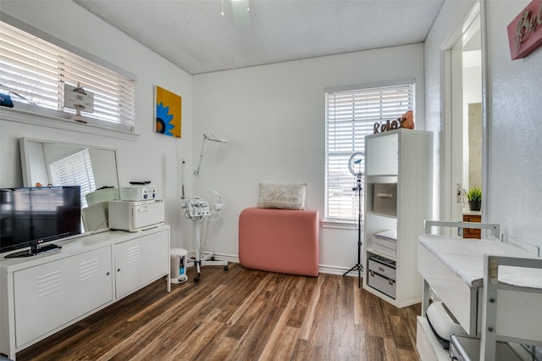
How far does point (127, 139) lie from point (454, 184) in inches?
127

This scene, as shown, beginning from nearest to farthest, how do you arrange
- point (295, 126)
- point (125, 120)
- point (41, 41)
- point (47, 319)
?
point (47, 319) < point (41, 41) < point (125, 120) < point (295, 126)

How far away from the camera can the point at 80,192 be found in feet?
6.63

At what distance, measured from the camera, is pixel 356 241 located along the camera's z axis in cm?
292

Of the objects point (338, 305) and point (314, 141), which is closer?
point (338, 305)

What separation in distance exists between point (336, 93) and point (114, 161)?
2.63 m

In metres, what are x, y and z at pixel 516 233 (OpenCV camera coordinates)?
(1.17, 0.25, 1.16)

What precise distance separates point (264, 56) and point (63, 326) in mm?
3210

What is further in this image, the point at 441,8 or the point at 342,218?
the point at 342,218

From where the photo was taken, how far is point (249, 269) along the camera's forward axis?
3.10 metres

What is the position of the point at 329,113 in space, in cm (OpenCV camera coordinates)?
(75, -84, 308)

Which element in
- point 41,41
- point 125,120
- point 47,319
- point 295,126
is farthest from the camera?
point 295,126

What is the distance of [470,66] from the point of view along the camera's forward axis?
3055 millimetres

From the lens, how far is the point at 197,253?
2.99 m

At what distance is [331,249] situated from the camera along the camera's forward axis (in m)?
3.02

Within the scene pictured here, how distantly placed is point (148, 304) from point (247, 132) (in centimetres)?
228

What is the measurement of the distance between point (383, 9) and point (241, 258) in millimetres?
3050

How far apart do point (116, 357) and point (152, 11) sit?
2803 millimetres

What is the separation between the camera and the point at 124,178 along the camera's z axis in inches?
102

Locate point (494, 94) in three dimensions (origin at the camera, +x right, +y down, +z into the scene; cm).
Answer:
(123, -47, 133)

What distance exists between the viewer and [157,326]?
191cm

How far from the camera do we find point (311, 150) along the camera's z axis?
309 centimetres

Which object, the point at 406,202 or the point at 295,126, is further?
the point at 295,126
